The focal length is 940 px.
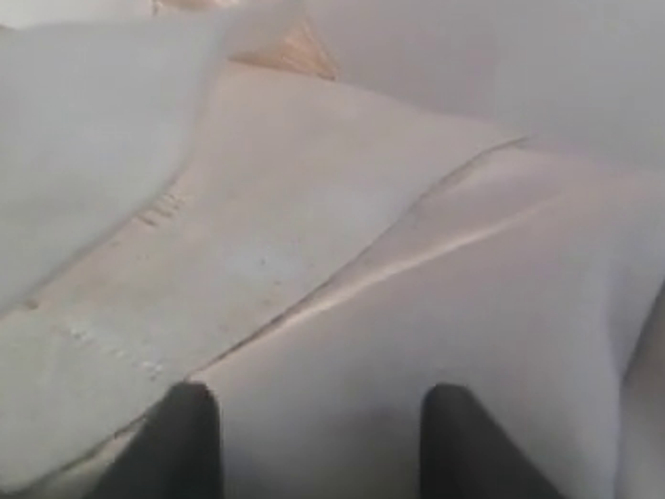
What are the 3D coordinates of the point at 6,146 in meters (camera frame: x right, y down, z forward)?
(-0.053, -0.017, 0.152)

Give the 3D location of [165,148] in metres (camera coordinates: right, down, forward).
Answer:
(-0.032, -0.019, 0.178)

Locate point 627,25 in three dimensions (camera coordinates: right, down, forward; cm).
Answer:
(8.7, -6.6, 27.8)

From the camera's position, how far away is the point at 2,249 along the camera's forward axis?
0.146 meters

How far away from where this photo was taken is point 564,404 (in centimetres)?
13.4

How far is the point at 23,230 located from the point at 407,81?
18.4 centimetres

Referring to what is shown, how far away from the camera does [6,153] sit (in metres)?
0.151

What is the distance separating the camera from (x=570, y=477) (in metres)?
0.127

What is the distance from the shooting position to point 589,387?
13.6cm

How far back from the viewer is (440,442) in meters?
0.103

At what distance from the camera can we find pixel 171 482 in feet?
0.301

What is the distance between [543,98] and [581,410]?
0.171 m

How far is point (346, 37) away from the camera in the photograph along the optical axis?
32.2 cm

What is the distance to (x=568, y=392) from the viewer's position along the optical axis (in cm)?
13.5

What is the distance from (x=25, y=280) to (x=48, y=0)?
27.5 cm
